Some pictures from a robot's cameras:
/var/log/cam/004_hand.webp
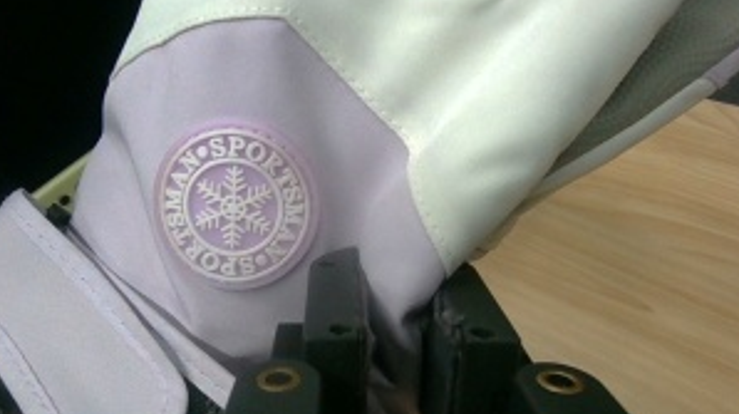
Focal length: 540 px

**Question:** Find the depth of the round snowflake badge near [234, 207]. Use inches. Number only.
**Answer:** 3.7

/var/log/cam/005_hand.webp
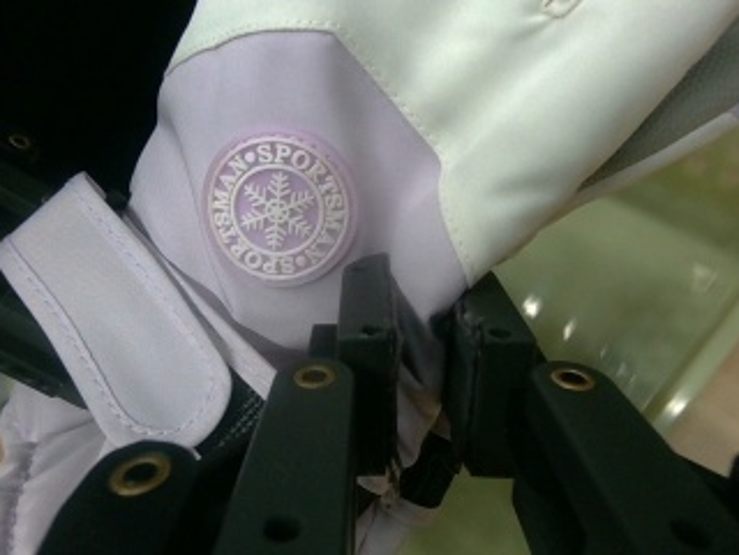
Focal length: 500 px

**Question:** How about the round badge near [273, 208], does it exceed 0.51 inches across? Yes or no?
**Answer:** yes

